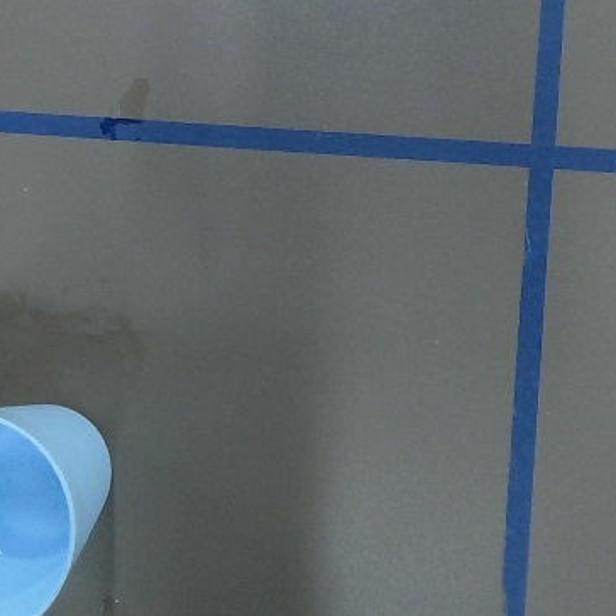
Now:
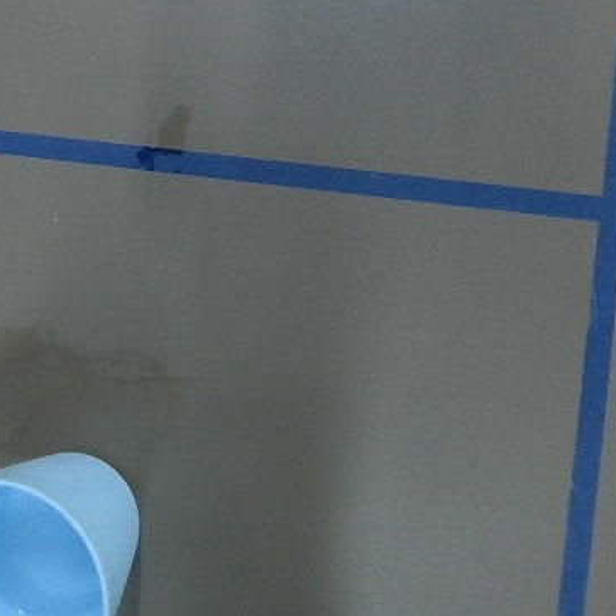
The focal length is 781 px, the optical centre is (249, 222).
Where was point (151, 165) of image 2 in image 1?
[113, 134]
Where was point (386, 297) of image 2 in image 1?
[336, 247]
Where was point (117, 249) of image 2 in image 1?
[84, 214]
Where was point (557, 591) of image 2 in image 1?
[506, 516]
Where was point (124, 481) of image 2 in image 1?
[96, 429]
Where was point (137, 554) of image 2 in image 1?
[111, 500]
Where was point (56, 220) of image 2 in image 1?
[26, 189]
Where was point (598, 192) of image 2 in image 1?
[527, 140]
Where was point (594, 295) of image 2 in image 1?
[528, 237]
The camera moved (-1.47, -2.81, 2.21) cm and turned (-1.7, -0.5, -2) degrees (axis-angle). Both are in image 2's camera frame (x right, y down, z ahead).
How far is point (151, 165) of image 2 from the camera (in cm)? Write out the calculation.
In image 1: (113, 134)
Lens distortion: small
Without the rotation = (113, 134) rotated by (1.7, 0.5, 2) degrees = (123, 106)
Parallax in y = 106 − 165 = -59 px
Pixels from centre = 106 − 222 = -116 px
Depth = (focal length × move down − pixels from centre × move ahead) ÷ parallax = (781 × (-2.81) − (-116) × 2.21) ÷ (-59) = (-2194.61 − (-256.36)) ÷ (-59) = -1938.25 ÷ (-59) = 32.9 cm
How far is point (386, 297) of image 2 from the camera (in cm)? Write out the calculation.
In image 1: (336, 247)
Lens distortion: small
Without the rotation = (336, 247) rotated by (1.7, 0.5, 2) degrees = (342, 227)
Parallax in y = 227 − 297 = -70 px
Pixels from centre = 227 − 222 = 5 px
Depth = (focal length × move down − pixels from centre × move ahead) ÷ parallax = (781 × (-2.81) − 5 × 2.21) ÷ (-70) = (-2194.61 − 11.05) ÷ (-70) = -2205.66 ÷ (-70) = 31.5 cm
